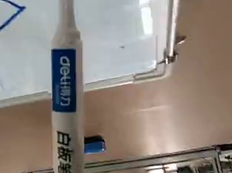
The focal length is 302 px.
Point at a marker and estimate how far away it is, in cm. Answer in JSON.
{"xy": [67, 120], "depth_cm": 13.0}
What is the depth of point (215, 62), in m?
0.381
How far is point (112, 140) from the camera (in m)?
0.801
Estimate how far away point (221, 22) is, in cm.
28.8
